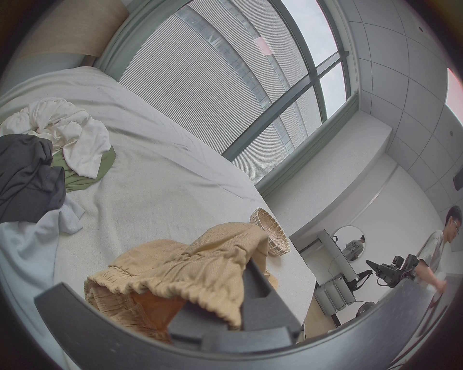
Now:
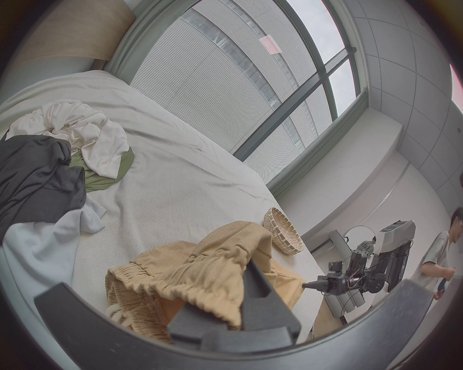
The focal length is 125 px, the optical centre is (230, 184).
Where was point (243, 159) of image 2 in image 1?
[232, 159]
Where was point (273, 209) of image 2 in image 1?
[260, 210]
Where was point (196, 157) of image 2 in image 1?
[182, 156]
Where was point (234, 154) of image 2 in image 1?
[222, 154]
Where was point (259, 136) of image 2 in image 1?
[248, 137]
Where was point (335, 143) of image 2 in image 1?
[324, 145]
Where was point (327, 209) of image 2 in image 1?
[315, 210]
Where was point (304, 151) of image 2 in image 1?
[293, 152]
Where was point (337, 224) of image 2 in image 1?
[326, 224]
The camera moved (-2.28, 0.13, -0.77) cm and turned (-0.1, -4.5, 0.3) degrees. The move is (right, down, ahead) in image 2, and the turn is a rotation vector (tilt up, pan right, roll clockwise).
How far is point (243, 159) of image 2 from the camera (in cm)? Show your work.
Match in image 1: (232, 159)
Lens distortion: small
Corrected for the turn = (232, 159) rotated by (0.1, 4.5, -0.3) degrees = (242, 159)
Parallax in x = 242 - 243 = -1 px, too small to triangulate
Estimated depth ≈ 146.9 cm
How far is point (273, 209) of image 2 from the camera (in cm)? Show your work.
Match in image 1: (260, 210)
Lens distortion: small
Corrected for the turn = (260, 210) rotated by (0.1, 4.5, -0.3) degrees = (271, 210)
Parallax in x = 271 - 273 = -2 px, too small to triangulate
Estimated depth ≈ 67.2 cm
